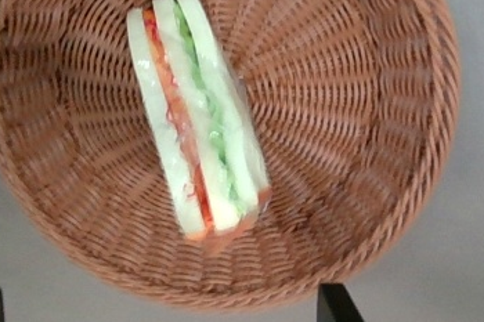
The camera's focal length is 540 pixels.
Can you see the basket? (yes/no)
Yes

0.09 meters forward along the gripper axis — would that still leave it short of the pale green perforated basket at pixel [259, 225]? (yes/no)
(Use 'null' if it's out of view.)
null

